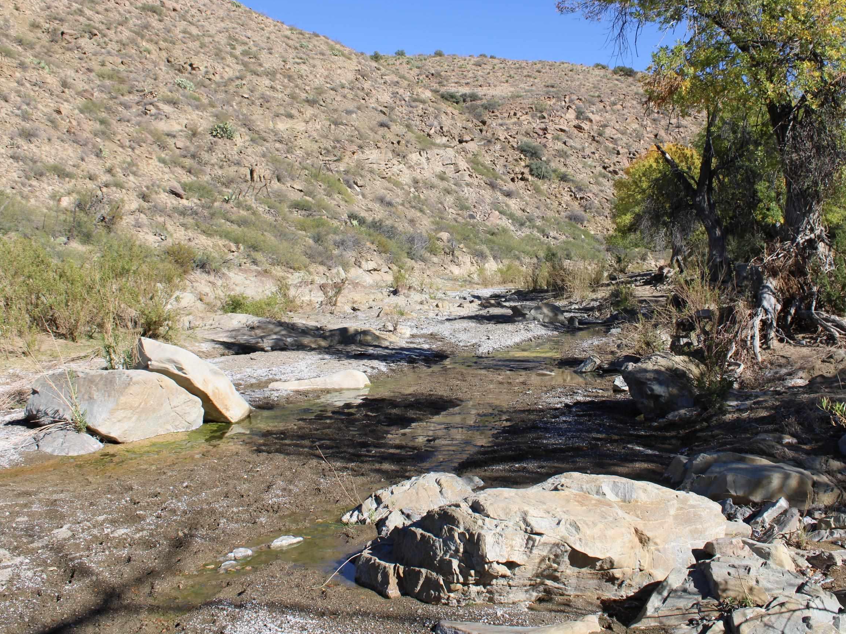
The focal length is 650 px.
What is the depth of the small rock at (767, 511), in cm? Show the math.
Opposite edges: (752, 527), (785, 498)
Real size ~ 27.5 cm
Size in the image = sqrt((785 - 752)**2 + (527 - 498)**2) = 44 px
Distance = focal length * real size / size in the image = 650 * 27.5 / 44 = 406.2 cm
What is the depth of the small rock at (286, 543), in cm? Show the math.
Opposite edges: (268, 546), (303, 537)
Real size ~ 23.7 cm
Size in the image = sqrt((303 - 268)**2 + (546 - 537)**2) = 36 px
Distance = focal length * real size / size in the image = 650 * 23.7 / 36 = 427.9 cm
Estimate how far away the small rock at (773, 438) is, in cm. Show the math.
Opposite edges: (756, 435), (798, 441)
Real size ~ 35.8 cm
Size in the image = sqrt((798 - 756)**2 + (441 - 435)**2) = 42 px
Distance = focal length * real size / size in the image = 650 * 35.8 / 42 = 554.0 cm
